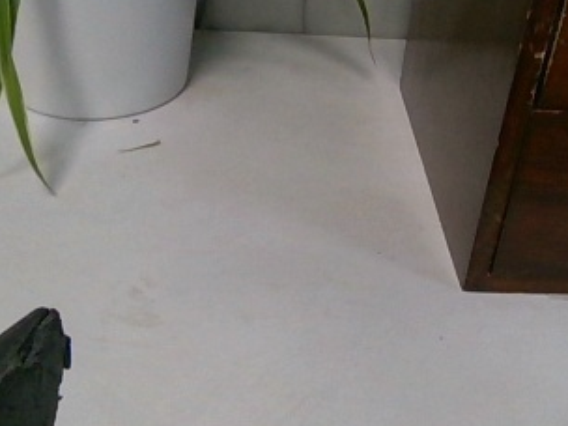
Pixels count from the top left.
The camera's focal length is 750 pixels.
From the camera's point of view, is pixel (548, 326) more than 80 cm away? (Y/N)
N
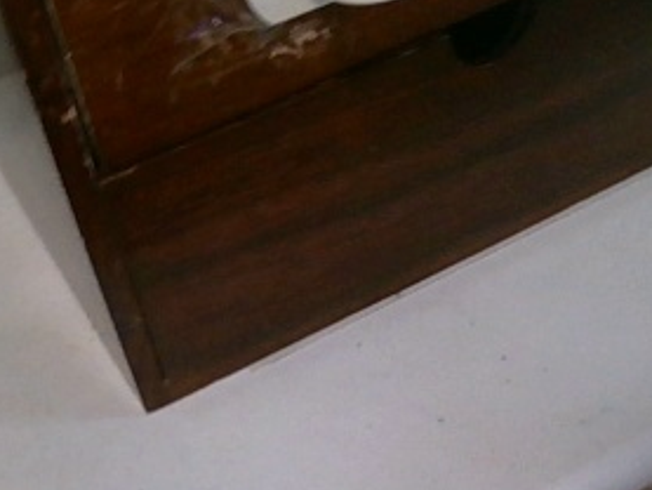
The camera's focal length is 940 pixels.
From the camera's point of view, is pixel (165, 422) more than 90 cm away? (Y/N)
N
